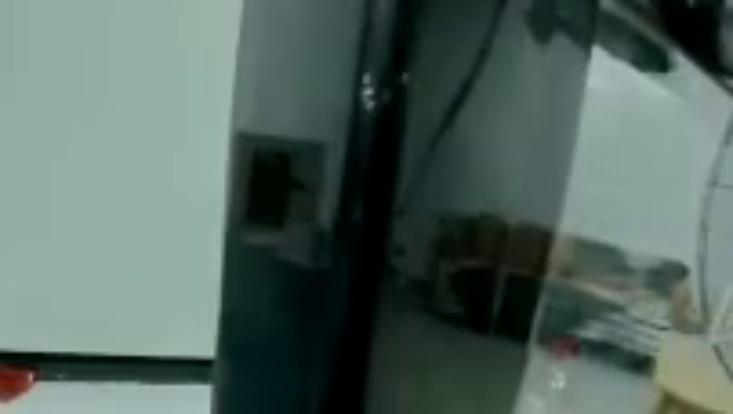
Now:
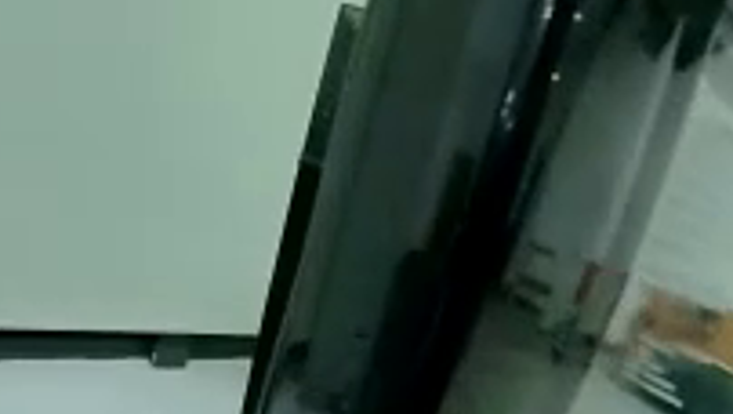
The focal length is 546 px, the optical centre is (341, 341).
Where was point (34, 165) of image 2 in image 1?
[195, 221]
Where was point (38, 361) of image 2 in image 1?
[206, 385]
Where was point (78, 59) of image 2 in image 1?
[223, 134]
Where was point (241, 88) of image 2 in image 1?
hidden
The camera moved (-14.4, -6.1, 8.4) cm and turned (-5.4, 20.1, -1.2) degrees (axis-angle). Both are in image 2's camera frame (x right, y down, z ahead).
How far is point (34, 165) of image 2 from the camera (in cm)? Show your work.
In image 1: (195, 221)
Lens distortion: too large to triangulate
Estimated depth ≈ 82.5 cm
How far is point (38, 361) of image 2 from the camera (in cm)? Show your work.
In image 1: (206, 385)
Lens distortion: too large to triangulate
Estimated depth ≈ 104.9 cm
